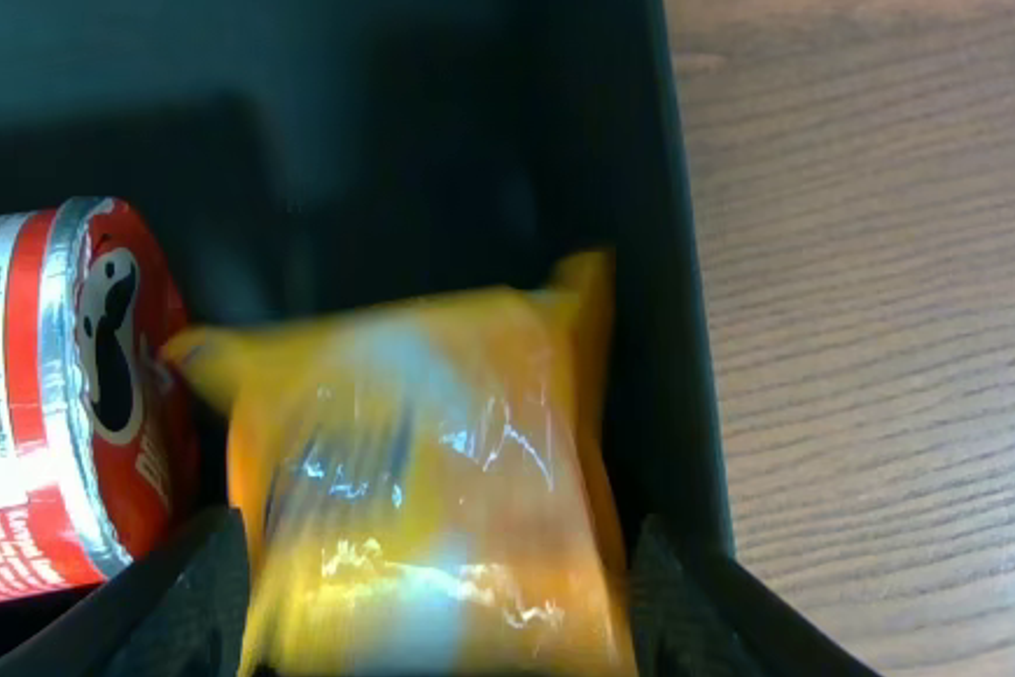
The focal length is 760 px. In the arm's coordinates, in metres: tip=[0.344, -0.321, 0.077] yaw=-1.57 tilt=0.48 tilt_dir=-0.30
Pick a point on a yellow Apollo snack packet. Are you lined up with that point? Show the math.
Yellow Apollo snack packet: pixel (421, 491)
Going straight down, the gripper lands at: (412, 513)
Gap right in the image ≈ 0.001 m
Gap up in the image ≈ 0.003 m
Image right, in the arm's axes = (cos(yaw), sin(yaw)) = (cos(-1.57), sin(-1.57)) = (0.001, -1.000)
Image up, in the arm's axes = (-sin(yaw), cos(yaw)) = (1.000, 0.001)
Move = gap right × image right + gap up × image up = 0.001 × (0.001, -1.000) + 0.003 × (1.000, 0.001) = (0.003, -0.001) m
Goal = tip + move = (0.344, -0.321) + (0.003, -0.001) = (0.347, -0.322) m
Length of the move = √(0.003² + (-0.001)²) = 0.003 m
Lined up (within 0.02 m)? 0.003 < 0.02, so yes
